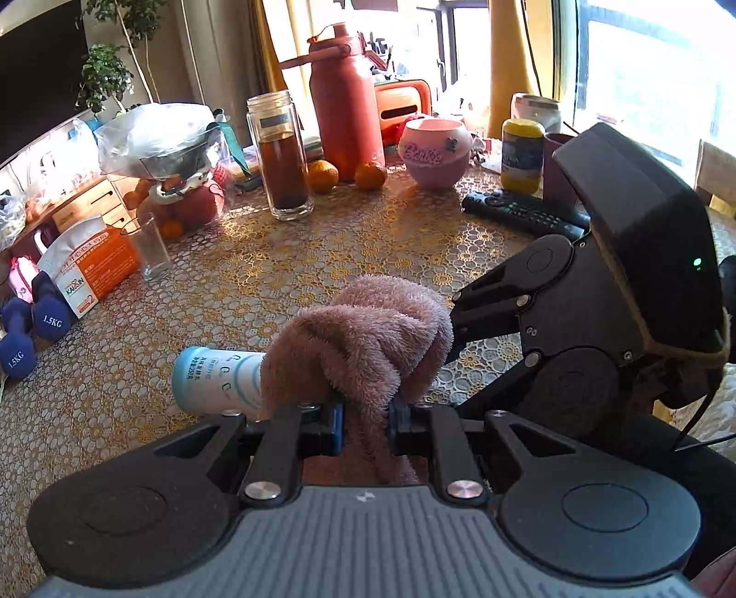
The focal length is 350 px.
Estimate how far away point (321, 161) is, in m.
0.499
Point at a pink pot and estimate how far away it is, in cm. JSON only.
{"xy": [435, 154], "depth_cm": 42.1}
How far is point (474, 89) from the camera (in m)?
2.423
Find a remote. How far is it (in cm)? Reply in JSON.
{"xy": [520, 213], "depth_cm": 38.8}
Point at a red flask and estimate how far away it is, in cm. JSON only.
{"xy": [344, 105], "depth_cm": 45.9}
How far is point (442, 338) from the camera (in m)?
0.147
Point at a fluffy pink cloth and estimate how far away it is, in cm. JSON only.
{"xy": [363, 337], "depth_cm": 12.6}
